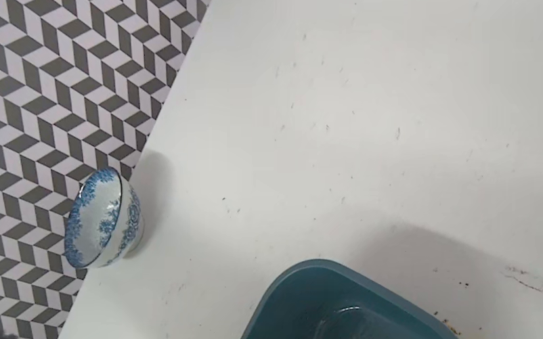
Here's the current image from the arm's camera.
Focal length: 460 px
Relative to the camera, the spot at (x=160, y=3) sits at a depth of 65.3cm.
Compared with the spot at (x=487, y=160), the spot at (x=230, y=293) is farther from the lens by 8.8cm.
Between the spot at (x=363, y=81) and the spot at (x=489, y=39), the one that lies farther from the camera is the spot at (x=363, y=81).
